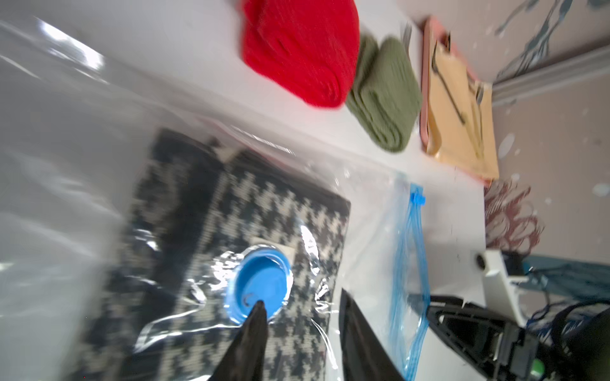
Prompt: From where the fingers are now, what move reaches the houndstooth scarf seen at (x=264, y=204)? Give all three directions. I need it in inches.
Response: left by 1.2 inches, up by 0.1 inches, forward by 3.1 inches

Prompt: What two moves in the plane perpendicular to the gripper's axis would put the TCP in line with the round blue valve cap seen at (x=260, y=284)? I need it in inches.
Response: left by 1.2 inches, down by 1.7 inches

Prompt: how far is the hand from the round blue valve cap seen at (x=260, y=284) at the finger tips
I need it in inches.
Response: 2.8 inches

